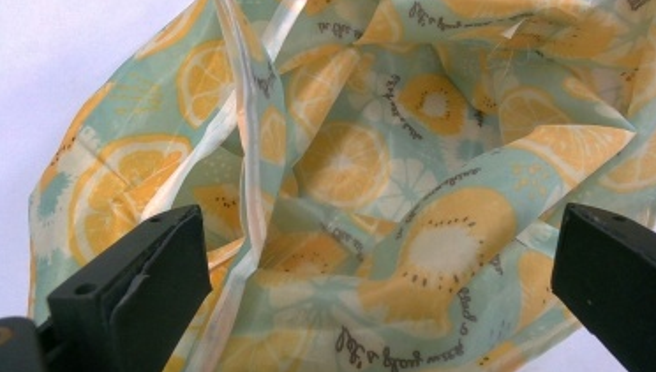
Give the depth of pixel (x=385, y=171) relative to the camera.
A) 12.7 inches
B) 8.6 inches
B) 8.6 inches
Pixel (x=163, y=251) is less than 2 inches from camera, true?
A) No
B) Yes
A) No
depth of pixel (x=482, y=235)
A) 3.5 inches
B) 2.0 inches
A) 3.5 inches
